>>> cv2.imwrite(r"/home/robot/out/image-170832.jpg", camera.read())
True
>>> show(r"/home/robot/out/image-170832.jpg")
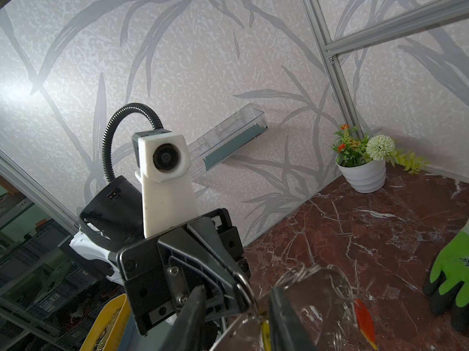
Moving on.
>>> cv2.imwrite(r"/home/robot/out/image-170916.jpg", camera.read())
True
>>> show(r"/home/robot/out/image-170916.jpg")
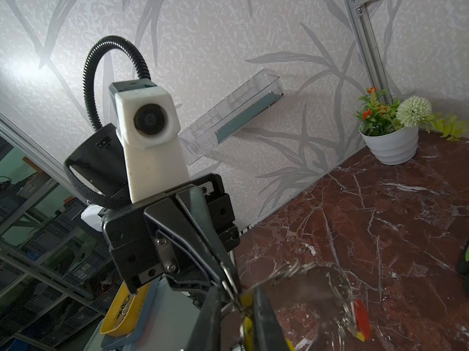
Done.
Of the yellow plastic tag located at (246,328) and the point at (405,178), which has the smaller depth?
The yellow plastic tag located at (246,328).
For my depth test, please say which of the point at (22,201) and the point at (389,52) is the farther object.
The point at (22,201).
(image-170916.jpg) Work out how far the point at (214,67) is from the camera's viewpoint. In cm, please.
64 cm.
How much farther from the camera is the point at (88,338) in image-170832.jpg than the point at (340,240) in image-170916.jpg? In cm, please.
25 cm.
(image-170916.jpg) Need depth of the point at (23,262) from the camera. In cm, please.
211 cm.
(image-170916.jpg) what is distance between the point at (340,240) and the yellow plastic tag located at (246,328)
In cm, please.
55 cm.
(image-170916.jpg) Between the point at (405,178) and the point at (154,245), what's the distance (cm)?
65 cm.
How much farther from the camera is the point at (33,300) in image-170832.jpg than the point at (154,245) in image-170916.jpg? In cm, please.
188 cm.
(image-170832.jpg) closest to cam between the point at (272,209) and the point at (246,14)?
The point at (246,14).
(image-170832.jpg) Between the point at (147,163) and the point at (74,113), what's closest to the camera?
The point at (147,163).
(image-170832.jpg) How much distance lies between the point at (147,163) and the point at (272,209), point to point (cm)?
77 cm.
